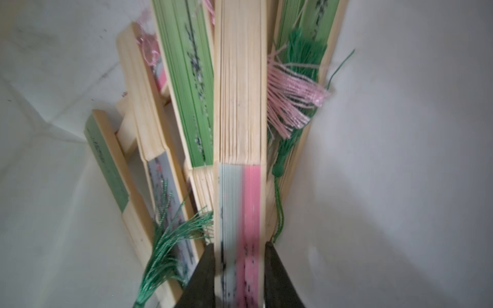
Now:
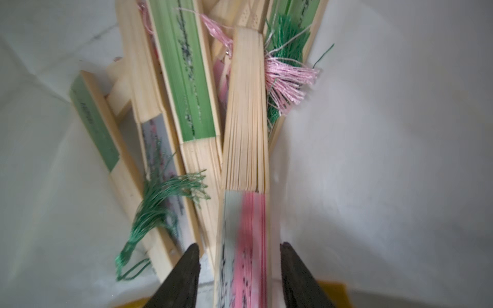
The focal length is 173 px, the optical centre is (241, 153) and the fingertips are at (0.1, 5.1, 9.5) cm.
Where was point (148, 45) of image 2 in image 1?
[148, 78]
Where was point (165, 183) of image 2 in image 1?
[173, 227]
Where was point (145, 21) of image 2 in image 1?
[144, 54]
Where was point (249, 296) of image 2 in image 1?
out of view
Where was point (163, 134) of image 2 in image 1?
[168, 173]
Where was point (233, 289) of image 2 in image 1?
out of view
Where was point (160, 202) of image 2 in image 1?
[170, 249]
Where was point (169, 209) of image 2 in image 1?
[179, 257]
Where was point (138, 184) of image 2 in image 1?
[147, 229]
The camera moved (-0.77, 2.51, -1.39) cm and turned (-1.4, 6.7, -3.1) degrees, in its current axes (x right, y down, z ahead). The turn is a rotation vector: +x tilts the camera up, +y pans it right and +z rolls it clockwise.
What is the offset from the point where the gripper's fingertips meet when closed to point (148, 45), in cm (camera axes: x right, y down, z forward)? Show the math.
Same point in image 1: (148, 78)
Lens distortion: small, but non-square pixels can throw off triangulation
Depth by eye: about 13.5 cm
Right of the camera: about -7.2 cm
Down from the camera: about -7.9 cm
From the fingertips = (right, down, depth) - fingertips = (-7.2, -7.9, 13.5) - (0.1, 5.1, 9.5) = (-7.3, -13.0, 4.0) cm
Between the fingers? no
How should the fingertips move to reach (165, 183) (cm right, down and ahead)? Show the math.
Same point in image 1: (173, 227)
Lens distortion: small
Without the rotation = (173, 227) rotated by (1.4, -6.7, 3.1) degrees = (145, 222)
Parallax in y = 222 - 183 = 39 px
Pixels from centre = 222 - 153 = 69 px
Depth = (focal length * move down - pixels from centre * move ahead) / parallax = (173 * 2.51 - 69 * (-1.39)) / 39 = (434.23 - (-95.91)) / 39 = 530.14 / 39 = 13.6 cm
Right of the camera: about -6.0 cm
Down from the camera: about 2.2 cm
From the fingertips = (right, down, depth) - fingertips = (-6.0, 2.2, 13.6) - (0.1, 5.1, 9.5) = (-6.1, -2.9, 4.1) cm
Between the fingers? no
